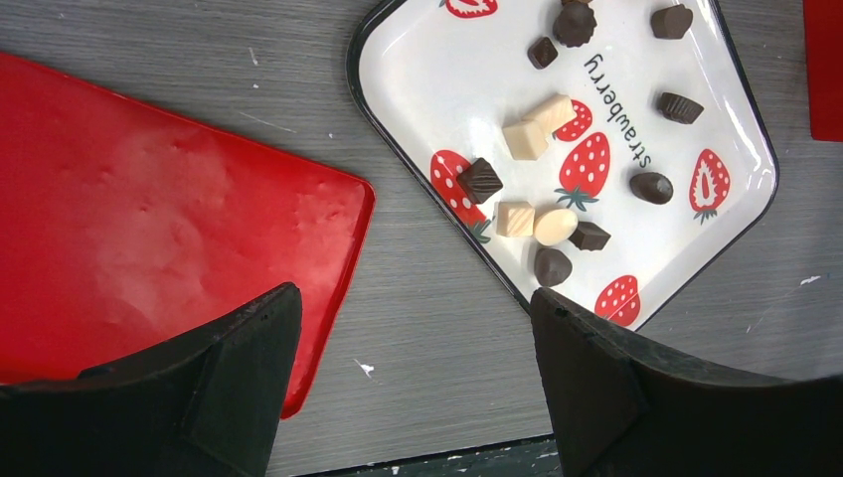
Input: Which lateral direction should the end effector move to line up with the white strawberry-print tray at (446, 81)?
Options: right | left
Output: right
Input: The chocolate at (478, 181) won't move. To reach it, does the white strawberry-print tray at (446, 81) go up or down in the image?
Options: down | up
Output: down
Input: Does a forward translation of 0.1 meters leave the gripper's fingertips short of the point level with the white strawberry-print tray at (446, 81)?
Options: No | Yes
Output: Yes
Input: Which direction, right or left, takes the gripper farther from the chocolate at (478, 181)?
Options: right | left
Output: left
Input: Would a 0.081 meters advance of the gripper leave its fingertips short of the spot where they're even with the chocolate at (478, 181)?
Options: Yes | No
Output: Yes
